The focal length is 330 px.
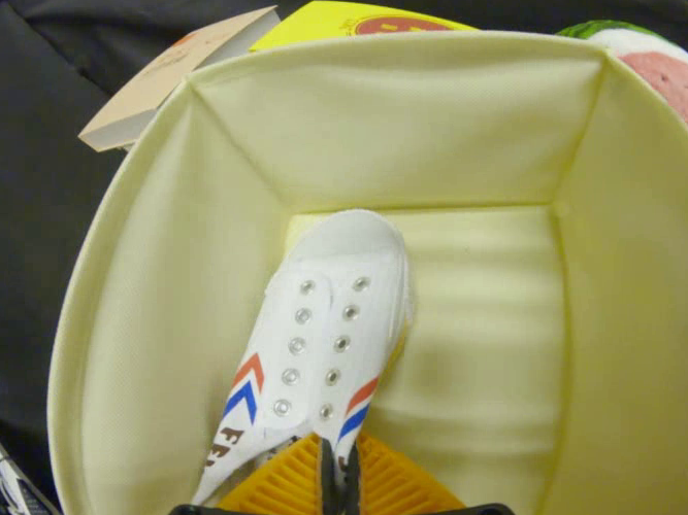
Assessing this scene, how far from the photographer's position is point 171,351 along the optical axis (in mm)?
120

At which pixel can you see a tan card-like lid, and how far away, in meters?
(174, 79), 0.225 meters

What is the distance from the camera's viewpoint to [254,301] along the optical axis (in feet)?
0.606

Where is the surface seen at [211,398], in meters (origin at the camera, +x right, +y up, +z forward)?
(-0.066, -0.078, 0.141)

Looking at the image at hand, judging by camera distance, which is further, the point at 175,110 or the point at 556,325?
the point at 556,325

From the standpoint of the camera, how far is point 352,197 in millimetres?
201

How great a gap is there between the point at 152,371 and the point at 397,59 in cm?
16.7

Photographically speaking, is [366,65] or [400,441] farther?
[400,441]

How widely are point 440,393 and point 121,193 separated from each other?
196mm

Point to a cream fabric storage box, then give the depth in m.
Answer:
(154, 341), 0.111 m

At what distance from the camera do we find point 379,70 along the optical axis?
110 mm

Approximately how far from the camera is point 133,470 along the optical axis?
81 millimetres

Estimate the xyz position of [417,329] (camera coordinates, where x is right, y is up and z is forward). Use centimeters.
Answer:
(4.5, -5.0, 19.8)

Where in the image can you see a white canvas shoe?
[324,320]

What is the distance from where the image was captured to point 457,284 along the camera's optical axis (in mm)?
204

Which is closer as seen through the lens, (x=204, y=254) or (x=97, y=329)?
(x=97, y=329)

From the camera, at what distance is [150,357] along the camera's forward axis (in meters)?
0.107

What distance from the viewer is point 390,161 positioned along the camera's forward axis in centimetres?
16.7

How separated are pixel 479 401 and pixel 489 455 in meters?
0.041

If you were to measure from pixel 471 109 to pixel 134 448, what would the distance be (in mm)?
212
